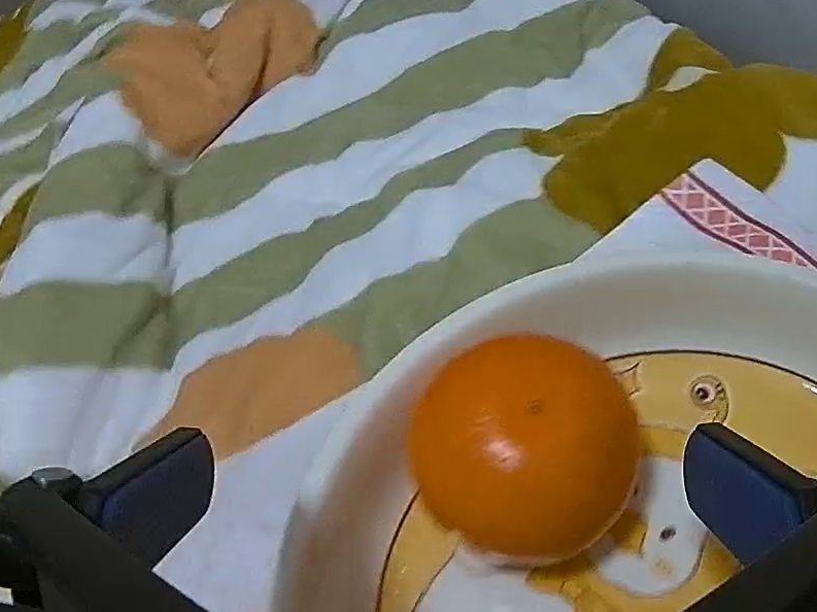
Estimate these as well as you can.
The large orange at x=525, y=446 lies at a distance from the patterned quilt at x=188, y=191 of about 0.530 meters.
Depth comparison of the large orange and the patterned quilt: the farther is the patterned quilt.
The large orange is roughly 0.058 meters across.
